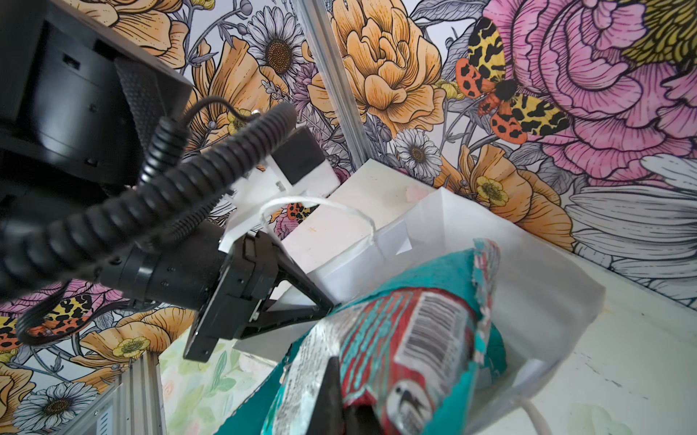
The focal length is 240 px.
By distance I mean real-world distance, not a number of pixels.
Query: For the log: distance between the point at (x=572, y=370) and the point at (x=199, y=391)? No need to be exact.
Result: About 24 inches.
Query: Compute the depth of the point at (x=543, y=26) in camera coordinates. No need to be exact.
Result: I'd say 9 inches.
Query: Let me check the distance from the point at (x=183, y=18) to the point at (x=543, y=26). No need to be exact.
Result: ~18 inches
